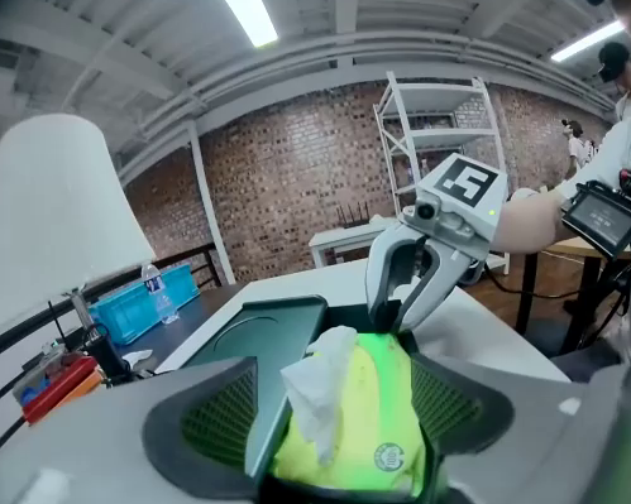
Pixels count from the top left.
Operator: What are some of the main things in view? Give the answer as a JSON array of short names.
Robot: ["white lampshade", "plastic bottle", "blue bin", "dark green container", "bright yellow-green item", "crumpled white sheet", "white gripper with a black and white marker", "white shelf", "brick wall", "ceiling lights"]
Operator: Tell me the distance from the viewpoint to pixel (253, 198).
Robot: About 88.3 inches
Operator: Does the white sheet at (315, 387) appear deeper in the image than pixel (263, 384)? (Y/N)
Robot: N
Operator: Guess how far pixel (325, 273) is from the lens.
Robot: About 23.6 inches
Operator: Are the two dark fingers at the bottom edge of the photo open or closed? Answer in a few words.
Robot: Open, spread apart
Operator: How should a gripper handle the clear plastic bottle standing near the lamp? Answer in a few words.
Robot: Gently, without crushing it
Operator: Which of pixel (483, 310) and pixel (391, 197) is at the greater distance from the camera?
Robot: Pixel (391, 197)
